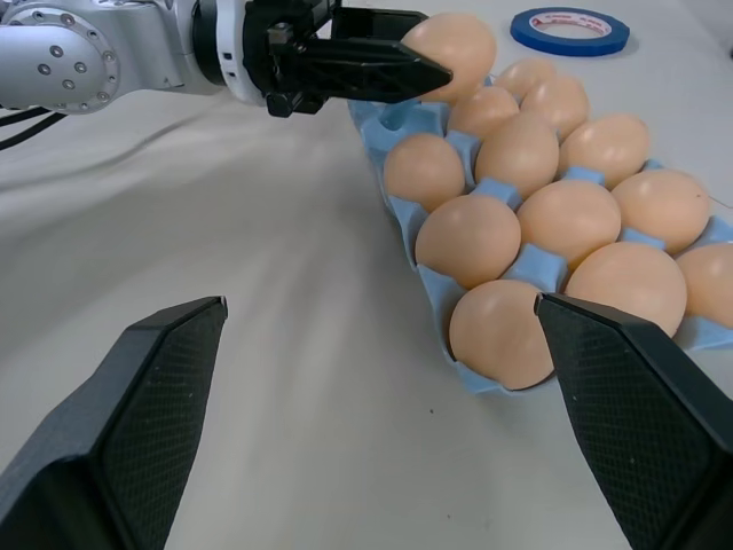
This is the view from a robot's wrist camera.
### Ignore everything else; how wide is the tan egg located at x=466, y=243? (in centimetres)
4

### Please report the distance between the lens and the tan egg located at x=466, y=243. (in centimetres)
20

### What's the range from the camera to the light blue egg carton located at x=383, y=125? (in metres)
0.28

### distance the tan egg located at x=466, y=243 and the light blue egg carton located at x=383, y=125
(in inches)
5

